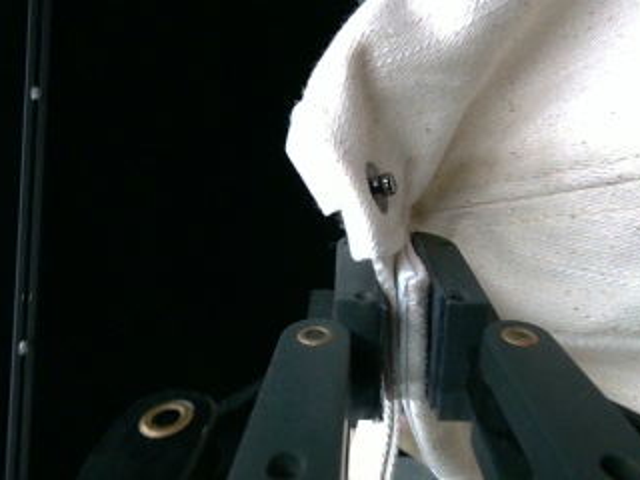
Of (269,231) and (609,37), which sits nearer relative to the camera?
(609,37)

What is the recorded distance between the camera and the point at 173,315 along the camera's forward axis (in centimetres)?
114.5

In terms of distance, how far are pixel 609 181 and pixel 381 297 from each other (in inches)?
4.07

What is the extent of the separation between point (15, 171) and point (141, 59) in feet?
1.213

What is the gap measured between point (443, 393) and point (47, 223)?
1090 mm

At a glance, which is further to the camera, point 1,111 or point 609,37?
point 1,111

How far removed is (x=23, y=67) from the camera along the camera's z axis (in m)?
0.933

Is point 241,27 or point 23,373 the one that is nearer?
point 23,373

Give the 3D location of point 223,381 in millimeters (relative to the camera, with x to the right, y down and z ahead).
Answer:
(-264, 389, 1225)

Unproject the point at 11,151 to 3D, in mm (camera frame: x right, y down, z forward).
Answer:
(-628, -182, 937)

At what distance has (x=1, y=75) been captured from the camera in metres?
0.918

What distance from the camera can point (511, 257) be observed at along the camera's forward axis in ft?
0.504

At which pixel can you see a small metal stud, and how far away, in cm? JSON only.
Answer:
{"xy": [381, 185], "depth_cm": 8.6}

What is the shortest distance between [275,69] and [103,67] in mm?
445

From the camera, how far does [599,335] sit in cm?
13.5

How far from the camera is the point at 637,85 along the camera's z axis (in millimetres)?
137

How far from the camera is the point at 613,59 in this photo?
144 mm

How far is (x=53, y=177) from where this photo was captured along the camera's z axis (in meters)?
0.981
